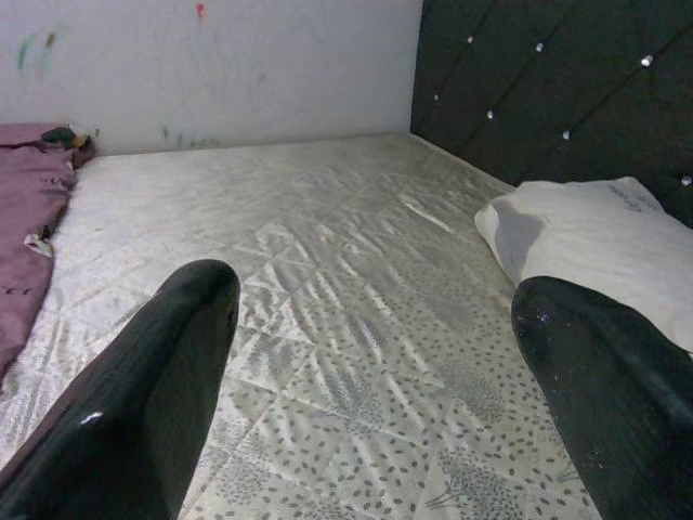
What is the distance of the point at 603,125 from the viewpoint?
36.67 inches

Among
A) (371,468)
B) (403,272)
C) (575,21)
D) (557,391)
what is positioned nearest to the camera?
(557,391)

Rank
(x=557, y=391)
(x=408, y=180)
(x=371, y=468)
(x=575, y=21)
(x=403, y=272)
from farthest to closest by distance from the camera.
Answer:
(x=408, y=180) > (x=575, y=21) > (x=403, y=272) > (x=371, y=468) > (x=557, y=391)

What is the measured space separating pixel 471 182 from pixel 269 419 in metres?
0.920

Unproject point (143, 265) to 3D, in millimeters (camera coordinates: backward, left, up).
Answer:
(-782, 369, -13)

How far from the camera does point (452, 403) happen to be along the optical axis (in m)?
0.547

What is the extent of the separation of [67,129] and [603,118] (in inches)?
51.31

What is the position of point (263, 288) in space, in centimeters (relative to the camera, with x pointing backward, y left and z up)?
(-73.8, 14.4, -5.1)

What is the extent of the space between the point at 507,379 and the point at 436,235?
413mm

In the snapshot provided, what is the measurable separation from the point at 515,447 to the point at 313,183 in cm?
83.0

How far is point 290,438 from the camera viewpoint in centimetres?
49.5

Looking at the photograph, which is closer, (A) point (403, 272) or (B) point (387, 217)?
(A) point (403, 272)

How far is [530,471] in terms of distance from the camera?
0.471 m

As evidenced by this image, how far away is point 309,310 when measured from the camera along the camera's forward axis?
69.5 centimetres

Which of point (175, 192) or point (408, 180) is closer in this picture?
point (175, 192)

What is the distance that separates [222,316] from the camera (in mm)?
92

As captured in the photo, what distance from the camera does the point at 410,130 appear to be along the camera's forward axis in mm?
1596

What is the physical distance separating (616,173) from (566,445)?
1019 mm

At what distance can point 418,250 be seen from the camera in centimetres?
88.0

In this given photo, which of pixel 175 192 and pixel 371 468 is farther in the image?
pixel 175 192

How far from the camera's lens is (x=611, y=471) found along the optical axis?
0.070 metres

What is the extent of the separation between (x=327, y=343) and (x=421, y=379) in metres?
0.143

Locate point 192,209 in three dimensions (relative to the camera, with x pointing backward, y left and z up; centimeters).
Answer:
(-98.5, 35.4, 11.1)
